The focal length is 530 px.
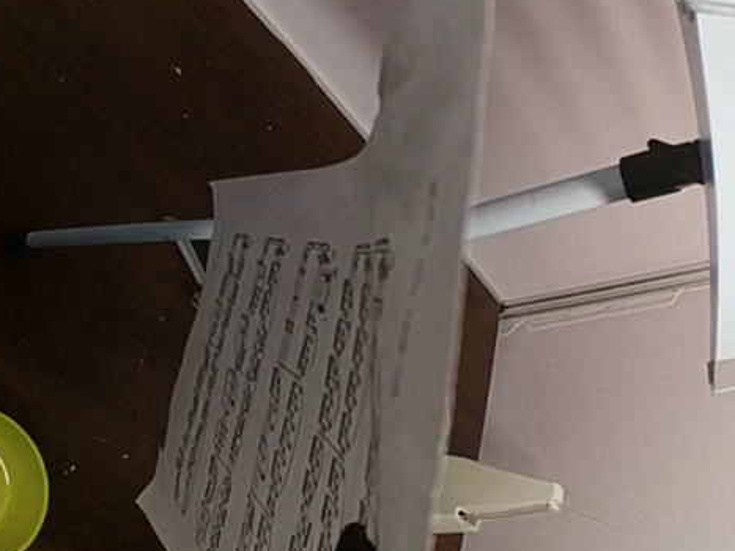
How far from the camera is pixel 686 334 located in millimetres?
810

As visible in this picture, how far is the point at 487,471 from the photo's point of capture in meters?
0.69

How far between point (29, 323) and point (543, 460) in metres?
0.81

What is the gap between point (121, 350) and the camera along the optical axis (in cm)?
43.1

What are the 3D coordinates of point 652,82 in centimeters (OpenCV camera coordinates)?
(38.6, -26.1, 61.5)

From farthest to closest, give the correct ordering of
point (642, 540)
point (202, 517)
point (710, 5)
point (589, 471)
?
point (589, 471) → point (642, 540) → point (202, 517) → point (710, 5)

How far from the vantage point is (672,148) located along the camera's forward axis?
0.22 meters

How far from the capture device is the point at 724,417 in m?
0.69

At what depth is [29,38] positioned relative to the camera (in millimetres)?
401

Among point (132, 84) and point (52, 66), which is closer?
point (52, 66)

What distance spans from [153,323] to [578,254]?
745 millimetres

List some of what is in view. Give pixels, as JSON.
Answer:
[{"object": "white page", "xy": [310, 367]}]

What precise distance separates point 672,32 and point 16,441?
2.647 feet

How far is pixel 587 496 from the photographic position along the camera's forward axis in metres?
0.77

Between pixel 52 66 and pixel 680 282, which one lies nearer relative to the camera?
pixel 52 66

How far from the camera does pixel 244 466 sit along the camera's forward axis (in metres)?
0.14

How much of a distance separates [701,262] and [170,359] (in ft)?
2.93

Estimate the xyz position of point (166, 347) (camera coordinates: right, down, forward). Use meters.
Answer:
(-0.188, 0.067, 0.467)
